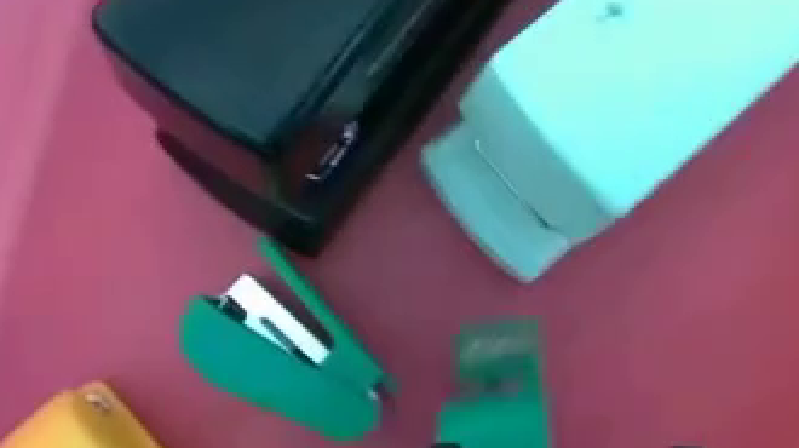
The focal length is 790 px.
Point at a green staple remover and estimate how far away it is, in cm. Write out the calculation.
Position in the image: (497, 432)
Edge pixels: (436, 435), (547, 425)
Size in pixels = √((547 - 436)² + (435 - 425)²) = 111 px
True size ≈ 1.8 cm
Distance = focal length × true size / size in pixels = 790 × 1.8 / 111 = 12.8 cm
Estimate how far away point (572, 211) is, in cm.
11.0
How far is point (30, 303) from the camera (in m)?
0.150
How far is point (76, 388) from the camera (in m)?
0.152
